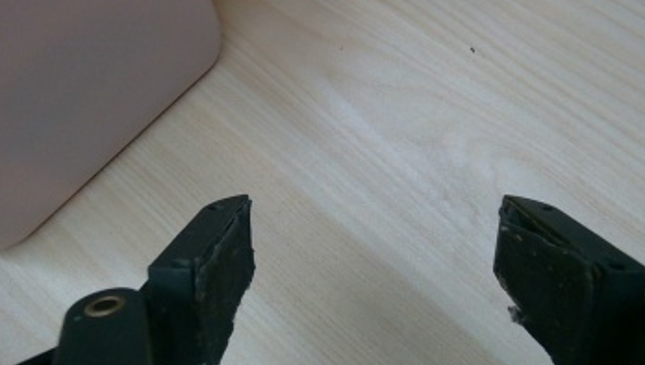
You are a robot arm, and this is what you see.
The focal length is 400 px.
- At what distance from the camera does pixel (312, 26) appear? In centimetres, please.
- 20.6 cm
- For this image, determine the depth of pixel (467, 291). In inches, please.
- 6.4 in
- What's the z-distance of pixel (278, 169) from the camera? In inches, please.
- 7.2 in
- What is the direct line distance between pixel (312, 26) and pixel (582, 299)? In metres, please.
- 0.178 m
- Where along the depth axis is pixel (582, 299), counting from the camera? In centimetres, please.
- 6.7 cm
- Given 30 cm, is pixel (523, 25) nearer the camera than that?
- yes
